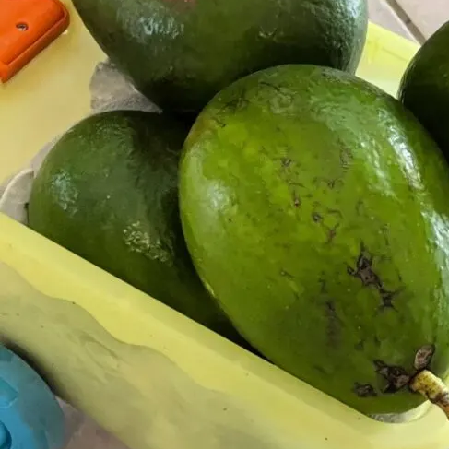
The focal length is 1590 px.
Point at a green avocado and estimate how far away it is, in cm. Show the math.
Location: (329, 232)
Edge pixels: (242, 79), (423, 399)
Apparent size = √((423 − 242)² + (399 − 79)²) = 368 px
Physical size ≈ 13.4 cm
Depth = focal length × physical size / apparent size = 1590 × 13.4 / 368 = 57.9 cm
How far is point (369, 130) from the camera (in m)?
0.588
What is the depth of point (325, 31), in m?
0.662
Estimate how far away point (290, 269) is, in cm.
56.7
